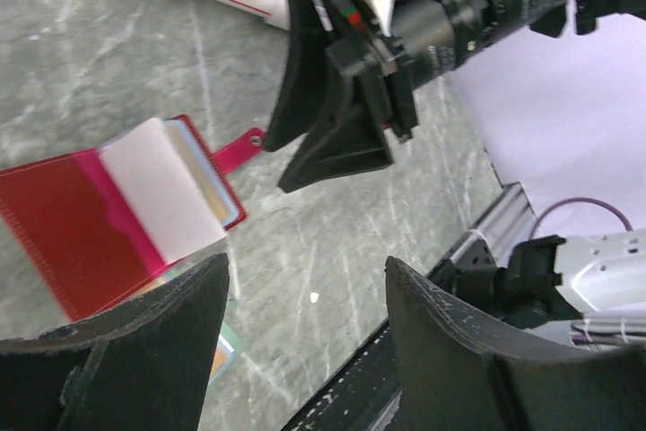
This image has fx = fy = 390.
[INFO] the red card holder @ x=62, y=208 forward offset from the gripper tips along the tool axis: 3.1 inches.
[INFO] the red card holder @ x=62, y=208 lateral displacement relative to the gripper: 6.4 inches to the left.
